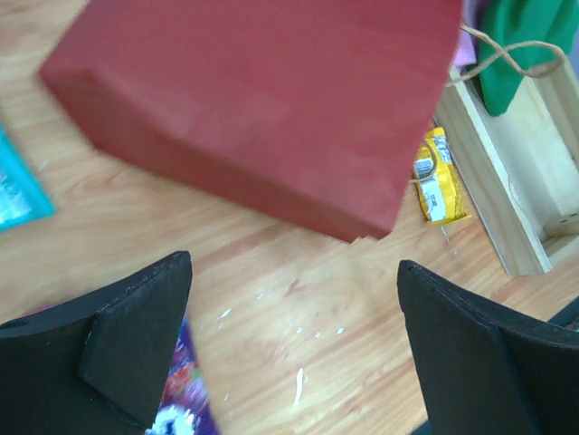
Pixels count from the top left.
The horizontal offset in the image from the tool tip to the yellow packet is 7 inches to the right.
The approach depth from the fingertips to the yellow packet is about 9 inches.
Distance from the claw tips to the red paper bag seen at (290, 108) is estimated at 6 inches.
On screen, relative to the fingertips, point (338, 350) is lower.
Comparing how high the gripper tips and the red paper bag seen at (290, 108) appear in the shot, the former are lower.
